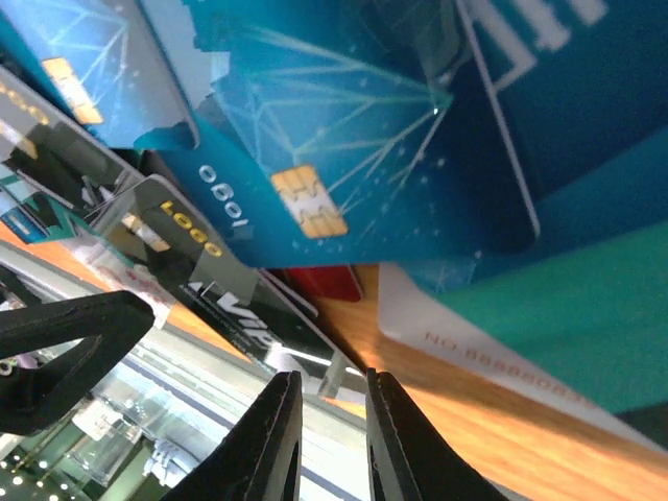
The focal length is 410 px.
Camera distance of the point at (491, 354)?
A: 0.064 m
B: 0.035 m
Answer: A
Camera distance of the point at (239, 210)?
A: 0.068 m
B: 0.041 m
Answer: A
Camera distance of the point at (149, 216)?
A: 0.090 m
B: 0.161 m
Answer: A
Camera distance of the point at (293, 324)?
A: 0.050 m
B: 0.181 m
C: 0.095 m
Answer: C
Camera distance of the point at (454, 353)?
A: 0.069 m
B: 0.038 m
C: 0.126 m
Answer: A
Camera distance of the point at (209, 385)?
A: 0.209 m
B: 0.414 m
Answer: A
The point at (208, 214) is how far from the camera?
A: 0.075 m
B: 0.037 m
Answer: A
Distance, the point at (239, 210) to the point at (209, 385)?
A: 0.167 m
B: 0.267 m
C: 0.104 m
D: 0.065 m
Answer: A
